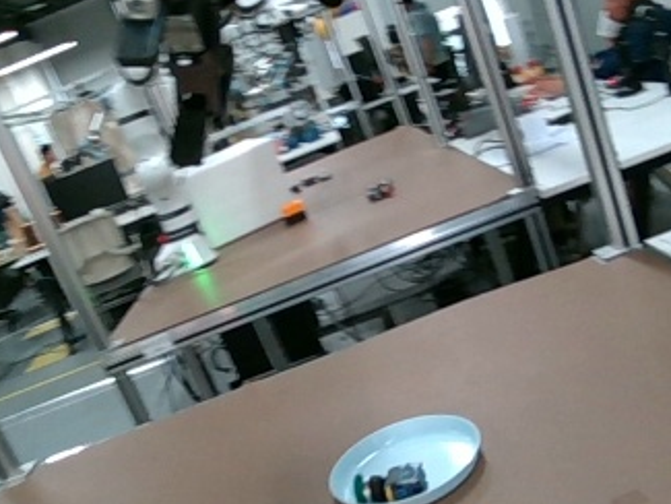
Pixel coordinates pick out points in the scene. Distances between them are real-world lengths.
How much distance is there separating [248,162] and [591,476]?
2.15 m

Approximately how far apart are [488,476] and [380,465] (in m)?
0.14

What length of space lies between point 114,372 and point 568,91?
1316 mm

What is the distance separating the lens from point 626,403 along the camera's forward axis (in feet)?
2.94

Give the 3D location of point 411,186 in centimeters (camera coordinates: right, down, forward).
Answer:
(24.6, -20.7, 260.9)

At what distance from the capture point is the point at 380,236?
2.13 m

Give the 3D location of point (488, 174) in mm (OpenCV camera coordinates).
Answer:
(443, -222, 2349)

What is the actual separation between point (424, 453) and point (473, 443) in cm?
6.0

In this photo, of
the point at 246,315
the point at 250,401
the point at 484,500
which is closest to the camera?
the point at 484,500

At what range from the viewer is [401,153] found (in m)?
3.40

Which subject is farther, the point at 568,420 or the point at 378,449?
the point at 378,449

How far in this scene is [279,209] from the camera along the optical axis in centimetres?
285.4

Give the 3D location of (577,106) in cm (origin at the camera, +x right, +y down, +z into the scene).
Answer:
(39.3, -23.5, 132.0)

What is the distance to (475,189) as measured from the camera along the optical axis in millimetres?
2227

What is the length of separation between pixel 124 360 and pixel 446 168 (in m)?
1.26

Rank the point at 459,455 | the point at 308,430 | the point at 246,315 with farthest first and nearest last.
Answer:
the point at 246,315, the point at 308,430, the point at 459,455

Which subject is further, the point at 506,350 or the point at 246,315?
the point at 246,315

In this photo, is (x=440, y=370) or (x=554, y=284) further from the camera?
(x=554, y=284)

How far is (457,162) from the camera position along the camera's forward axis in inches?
108.60

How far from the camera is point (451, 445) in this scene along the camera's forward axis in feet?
3.04

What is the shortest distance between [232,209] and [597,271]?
5.499 feet

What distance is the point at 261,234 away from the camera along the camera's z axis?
9.177ft

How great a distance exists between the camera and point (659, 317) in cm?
107.4
